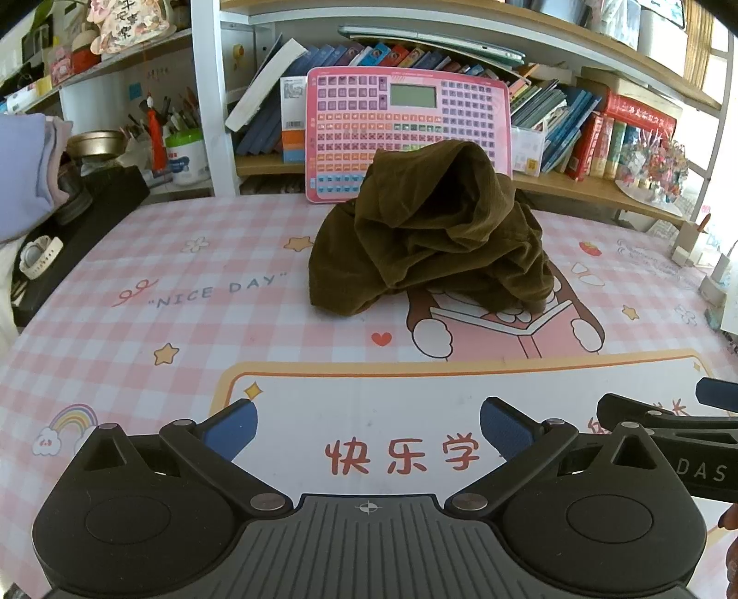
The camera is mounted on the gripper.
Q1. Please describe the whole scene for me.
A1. A gripper is reaching over a desk covered with a checked mat decorated with stars, a rainbow and other cartoon pictures. A crumpled piece of fabric lies near the back, in front of a toy panel with many small keys. Behind that are shelves of books, with assorted items to either side.

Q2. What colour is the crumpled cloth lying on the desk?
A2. The crumpled cloth is brown.

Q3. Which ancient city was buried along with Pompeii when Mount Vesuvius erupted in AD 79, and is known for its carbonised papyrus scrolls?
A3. Herculaneum

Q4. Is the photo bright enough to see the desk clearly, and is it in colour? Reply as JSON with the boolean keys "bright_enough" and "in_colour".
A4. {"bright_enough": true, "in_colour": true}

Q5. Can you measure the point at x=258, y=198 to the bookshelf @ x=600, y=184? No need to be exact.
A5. 64cm

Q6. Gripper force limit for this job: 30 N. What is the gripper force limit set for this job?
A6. The gripper force limit is 30 N.

